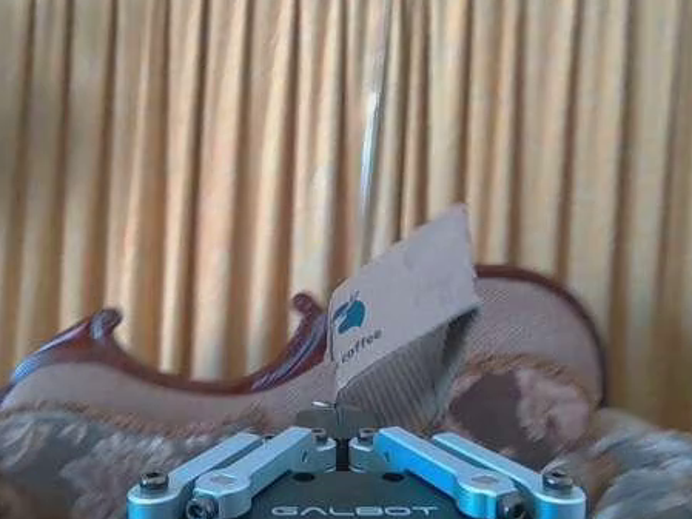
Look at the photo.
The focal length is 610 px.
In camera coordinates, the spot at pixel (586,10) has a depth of 2.23 metres.
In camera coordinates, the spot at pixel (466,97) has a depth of 2.24 metres.
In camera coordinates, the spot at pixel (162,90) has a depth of 2.24 metres.
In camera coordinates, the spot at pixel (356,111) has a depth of 2.20 metres.
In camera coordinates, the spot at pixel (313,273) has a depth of 2.17 metres.
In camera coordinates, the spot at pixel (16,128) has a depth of 2.25 metres.
